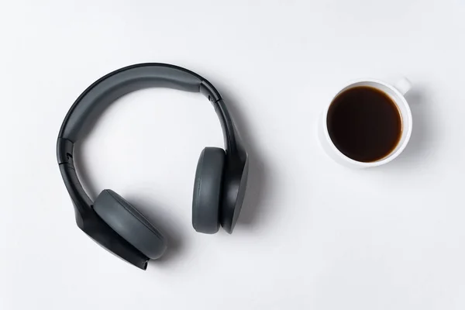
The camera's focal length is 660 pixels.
Depth to the ear cup at pixel [208, 190], please.
A) 89.7 centimetres
B) 56.8 centimetres
C) 22.7 centimetres
D) 35.9 centimetres
B) 56.8 centimetres
I'd like to know the distance between the surface at [160, 74] and the mug rim at pixel [390, 154].
A) 22.6 centimetres
B) 41.8 centimetres
A) 22.6 centimetres
I want to know how far the mug rim at pixel [390, 154] is from the camera.
A) 29.0 centimetres
B) 60.3 centimetres
B) 60.3 centimetres
Find the distance between the headphone headband at pixel [120, 89] and the camera.
A) 122.6 centimetres
B) 62.4 centimetres
C) 241.0 centimetres
D) 473.8 centimetres
B) 62.4 centimetres
Work out how far the white ceramic mug at pixel [404, 116] is from the camera's viewpoint.
A) 33.4 centimetres
B) 61.1 centimetres
B) 61.1 centimetres
Along the viewing direction, how far away is the surface at [56, 238]?
A) 29.5 centimetres
B) 13.5 centimetres
C) 64.6 centimetres
C) 64.6 centimetres
The headphones at pixel [122, 213] — depth?
A) 112.8 centimetres
B) 57.5 centimetres
B) 57.5 centimetres
Need depth of the black coffee at pixel [364, 123] from the camera.
A) 99.2 centimetres
B) 62.2 centimetres
B) 62.2 centimetres
